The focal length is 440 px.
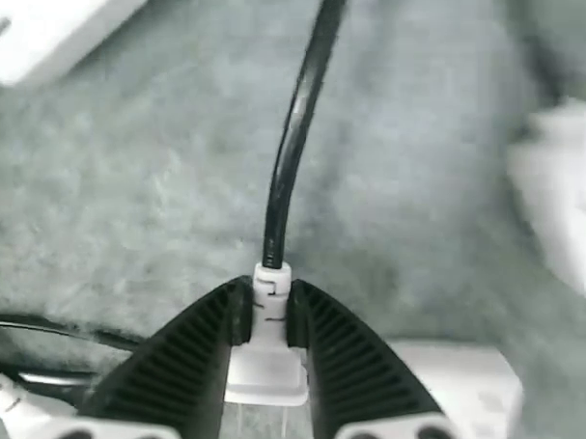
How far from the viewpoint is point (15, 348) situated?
0.500ft

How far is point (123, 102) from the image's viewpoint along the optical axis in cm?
12.8

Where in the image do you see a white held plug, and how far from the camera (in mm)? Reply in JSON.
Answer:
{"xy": [266, 370], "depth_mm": 135}

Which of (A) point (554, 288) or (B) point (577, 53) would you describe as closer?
(B) point (577, 53)

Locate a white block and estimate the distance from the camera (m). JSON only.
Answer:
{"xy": [455, 380], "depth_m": 0.150}

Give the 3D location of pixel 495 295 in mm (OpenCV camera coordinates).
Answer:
(74, 28, 163)

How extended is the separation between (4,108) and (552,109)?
16.6 cm

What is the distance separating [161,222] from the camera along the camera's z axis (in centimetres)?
14.1

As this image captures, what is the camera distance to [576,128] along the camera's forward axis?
0.417ft

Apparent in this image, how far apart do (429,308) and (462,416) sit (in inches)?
1.50

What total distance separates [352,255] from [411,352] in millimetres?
41

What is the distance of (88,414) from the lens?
0.256 feet

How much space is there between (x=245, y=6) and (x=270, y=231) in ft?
0.205

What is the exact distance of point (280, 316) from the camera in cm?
12.9

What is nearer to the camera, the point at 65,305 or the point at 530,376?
the point at 65,305

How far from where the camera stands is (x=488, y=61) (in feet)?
0.437

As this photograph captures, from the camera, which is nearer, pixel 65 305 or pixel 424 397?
pixel 424 397

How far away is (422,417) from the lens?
0.258ft

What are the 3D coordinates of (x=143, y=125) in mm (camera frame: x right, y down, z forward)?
(-45, -28, 130)
